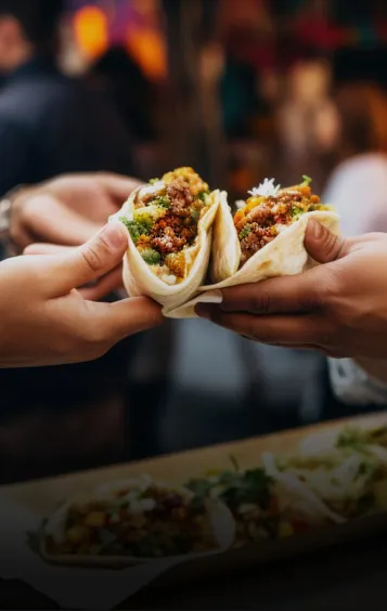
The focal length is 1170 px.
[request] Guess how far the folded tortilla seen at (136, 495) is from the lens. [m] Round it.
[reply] 0.86 m
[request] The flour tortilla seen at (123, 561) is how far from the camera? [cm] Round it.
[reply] 84 cm
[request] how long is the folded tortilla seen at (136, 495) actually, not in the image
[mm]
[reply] 139 mm
